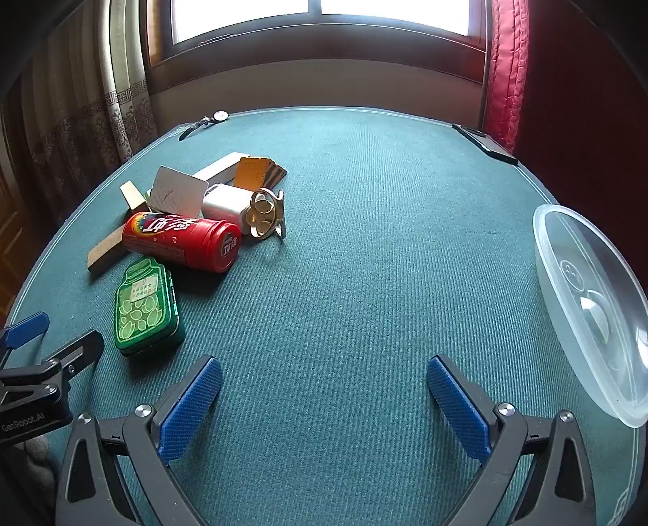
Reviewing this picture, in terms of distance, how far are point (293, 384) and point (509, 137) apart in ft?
1.923

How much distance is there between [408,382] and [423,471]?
4.5cm

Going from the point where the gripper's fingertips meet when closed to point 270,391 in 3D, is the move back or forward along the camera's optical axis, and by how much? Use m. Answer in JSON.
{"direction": "back", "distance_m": 0.023}

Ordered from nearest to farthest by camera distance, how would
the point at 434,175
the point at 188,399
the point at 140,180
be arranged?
the point at 188,399 → the point at 434,175 → the point at 140,180

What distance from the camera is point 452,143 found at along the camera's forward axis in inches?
12.57

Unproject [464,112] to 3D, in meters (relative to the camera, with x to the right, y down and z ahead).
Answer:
(0.388, -0.480, 0.490)

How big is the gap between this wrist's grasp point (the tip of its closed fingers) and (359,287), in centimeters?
4.1

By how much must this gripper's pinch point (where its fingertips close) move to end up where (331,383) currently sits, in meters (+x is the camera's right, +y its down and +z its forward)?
(0.002, 0.009, -0.020)

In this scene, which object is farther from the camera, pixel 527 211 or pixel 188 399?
pixel 527 211

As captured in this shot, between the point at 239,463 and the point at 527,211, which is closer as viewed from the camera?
the point at 239,463

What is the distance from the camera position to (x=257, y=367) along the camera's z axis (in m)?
0.113

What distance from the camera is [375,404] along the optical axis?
102mm

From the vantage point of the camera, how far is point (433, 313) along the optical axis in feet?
0.428

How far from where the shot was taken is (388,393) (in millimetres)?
105

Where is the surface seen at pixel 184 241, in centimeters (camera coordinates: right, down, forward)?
(-8.2, -2.5, 12.7)

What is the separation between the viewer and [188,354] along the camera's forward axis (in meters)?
0.115

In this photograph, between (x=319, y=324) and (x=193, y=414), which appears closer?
(x=193, y=414)

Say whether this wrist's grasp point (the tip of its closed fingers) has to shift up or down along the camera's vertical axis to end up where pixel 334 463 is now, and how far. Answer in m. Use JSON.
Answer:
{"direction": "down", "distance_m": 0.039}

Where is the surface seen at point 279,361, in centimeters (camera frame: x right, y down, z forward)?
(-2.2, 3.7, 11.5)

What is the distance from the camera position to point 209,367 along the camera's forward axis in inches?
3.81

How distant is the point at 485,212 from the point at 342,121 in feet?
0.908

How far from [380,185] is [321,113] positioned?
291 millimetres

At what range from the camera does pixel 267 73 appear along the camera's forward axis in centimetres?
49.0

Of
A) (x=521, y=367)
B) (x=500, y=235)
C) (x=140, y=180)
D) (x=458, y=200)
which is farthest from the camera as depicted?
(x=140, y=180)

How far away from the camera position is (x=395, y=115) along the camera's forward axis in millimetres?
401

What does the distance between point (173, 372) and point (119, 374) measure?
0.140ft

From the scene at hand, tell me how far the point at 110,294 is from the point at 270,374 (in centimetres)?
14.5
